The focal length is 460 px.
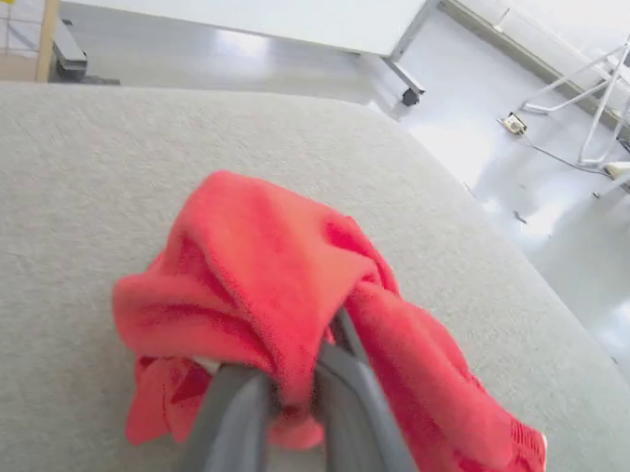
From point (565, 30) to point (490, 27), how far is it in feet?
1.568

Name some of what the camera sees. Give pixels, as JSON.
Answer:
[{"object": "red fabric", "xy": [261, 300]}]

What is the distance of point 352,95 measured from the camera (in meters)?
1.459

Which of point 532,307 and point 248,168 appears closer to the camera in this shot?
point 248,168

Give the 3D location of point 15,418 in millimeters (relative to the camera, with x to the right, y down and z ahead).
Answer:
(-106, 65, 149)

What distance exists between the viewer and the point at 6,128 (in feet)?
0.781

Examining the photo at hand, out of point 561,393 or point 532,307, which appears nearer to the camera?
point 561,393

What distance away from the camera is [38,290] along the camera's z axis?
0.604 ft

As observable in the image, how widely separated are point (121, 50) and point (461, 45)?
2.069 metres

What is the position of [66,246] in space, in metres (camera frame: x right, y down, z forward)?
(-0.117, 0.004, 0.206)

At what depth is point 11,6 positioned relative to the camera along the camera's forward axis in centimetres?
63.1

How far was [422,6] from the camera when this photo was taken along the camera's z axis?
1478mm

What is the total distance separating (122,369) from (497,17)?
3403 millimetres

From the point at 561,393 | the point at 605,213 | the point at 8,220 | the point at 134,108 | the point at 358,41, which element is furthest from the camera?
the point at 605,213

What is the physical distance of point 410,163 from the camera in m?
0.497

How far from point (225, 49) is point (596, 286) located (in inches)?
54.89

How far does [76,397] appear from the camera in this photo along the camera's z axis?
6.51 inches

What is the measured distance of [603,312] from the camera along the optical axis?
1493mm
